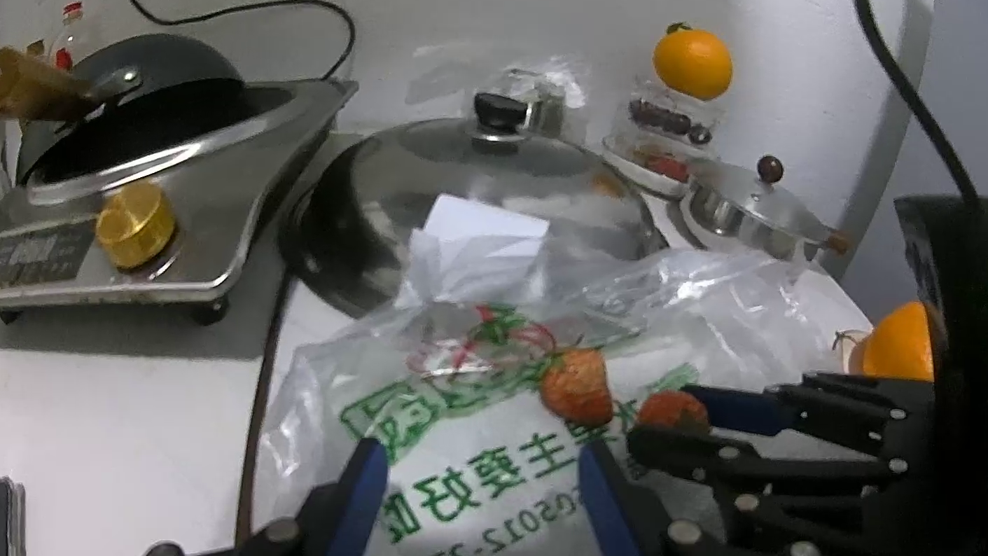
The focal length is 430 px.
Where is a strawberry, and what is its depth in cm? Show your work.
Pixel: (573, 384)
Edges: (566, 351), (582, 425)
Size in pixels = √((582 − 566)² + (425 − 351)²) = 76 px
True size ≈ 3.6 cm
Depth = focal length × true size / size in pixels = 430 × 3.6 / 76 = 20.4 cm
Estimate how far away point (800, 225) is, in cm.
32.2
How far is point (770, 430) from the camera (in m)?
0.151
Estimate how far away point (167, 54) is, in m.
0.255
